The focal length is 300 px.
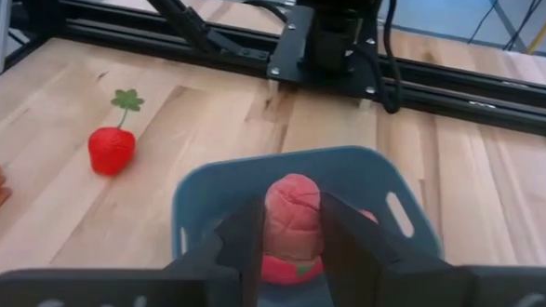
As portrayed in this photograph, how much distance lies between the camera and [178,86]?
1.138 feet

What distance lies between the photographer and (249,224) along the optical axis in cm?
7.8

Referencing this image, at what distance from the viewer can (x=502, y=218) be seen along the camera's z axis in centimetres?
27.0

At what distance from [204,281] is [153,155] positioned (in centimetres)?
26.8

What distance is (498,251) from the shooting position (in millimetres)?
248

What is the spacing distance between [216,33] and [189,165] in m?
0.174

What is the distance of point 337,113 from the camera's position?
340 mm

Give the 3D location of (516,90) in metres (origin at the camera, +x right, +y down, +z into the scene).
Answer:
(0.293, -0.076, 0.368)

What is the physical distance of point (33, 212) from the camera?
0.768 ft

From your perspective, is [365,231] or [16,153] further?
[16,153]

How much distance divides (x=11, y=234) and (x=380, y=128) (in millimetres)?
344

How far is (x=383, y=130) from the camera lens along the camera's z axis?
0.329 metres

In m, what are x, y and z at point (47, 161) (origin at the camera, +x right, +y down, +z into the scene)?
(-0.205, 0.007, 0.266)

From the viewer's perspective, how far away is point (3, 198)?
0.775ft

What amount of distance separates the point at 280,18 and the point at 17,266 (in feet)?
1.437

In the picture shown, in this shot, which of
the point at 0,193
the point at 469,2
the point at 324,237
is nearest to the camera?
the point at 324,237

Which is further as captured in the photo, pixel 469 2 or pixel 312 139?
pixel 469 2

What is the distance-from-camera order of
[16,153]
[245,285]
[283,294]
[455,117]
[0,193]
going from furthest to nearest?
[455,117], [16,153], [0,193], [283,294], [245,285]

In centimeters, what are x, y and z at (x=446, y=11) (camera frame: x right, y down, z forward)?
(133.2, -109.4, 234.1)

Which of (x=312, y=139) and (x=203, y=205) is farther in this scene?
(x=312, y=139)

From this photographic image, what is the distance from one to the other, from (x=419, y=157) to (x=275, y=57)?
19.2 centimetres

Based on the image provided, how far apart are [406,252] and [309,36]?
1.021 ft

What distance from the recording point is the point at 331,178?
0.240m
